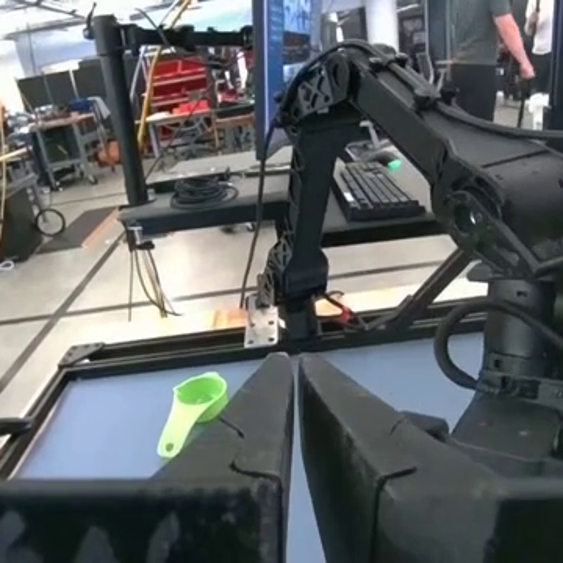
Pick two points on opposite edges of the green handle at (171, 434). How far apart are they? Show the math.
True size ≈ 6.9 cm
Edge pixels: (159, 454), (190, 405)
Size in pixels = √((190 − 159)² + (454 − 405)²) = 58 px
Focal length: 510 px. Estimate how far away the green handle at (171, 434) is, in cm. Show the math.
Distance = focal length × true size / size in pixels = 510 × 6.9 / 58 = 60.7 cm
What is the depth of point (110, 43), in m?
1.03
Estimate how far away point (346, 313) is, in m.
0.77
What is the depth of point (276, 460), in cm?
6.1
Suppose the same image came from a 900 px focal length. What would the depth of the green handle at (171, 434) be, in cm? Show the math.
Distance = focal length × true size / size in pixels = 900 × 6.9 / 58 = 107.1 cm
